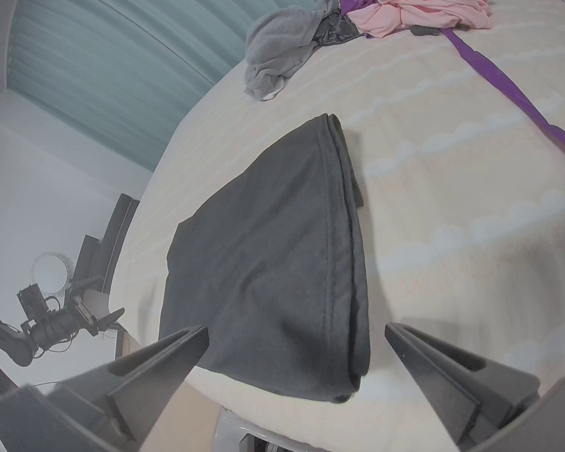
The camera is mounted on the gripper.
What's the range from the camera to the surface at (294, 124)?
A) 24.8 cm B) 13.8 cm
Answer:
A) 24.8 cm
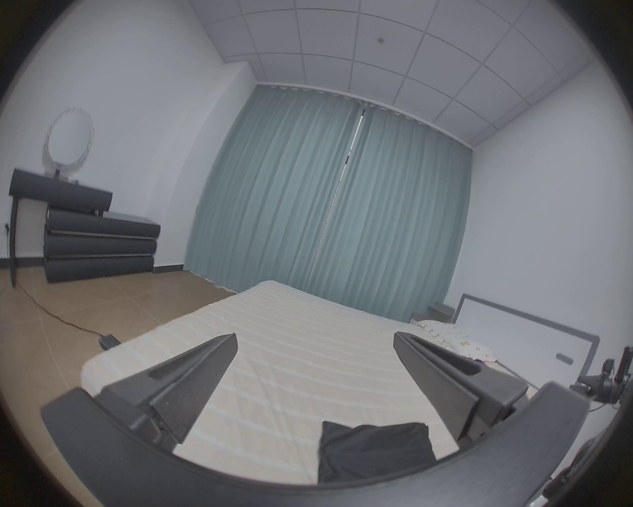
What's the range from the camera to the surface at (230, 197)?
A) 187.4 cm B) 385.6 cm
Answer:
A) 187.4 cm
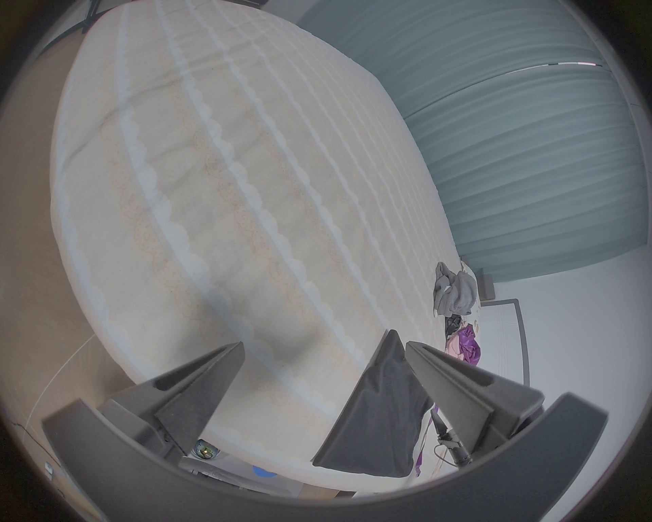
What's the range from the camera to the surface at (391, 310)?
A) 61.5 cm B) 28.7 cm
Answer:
B) 28.7 cm
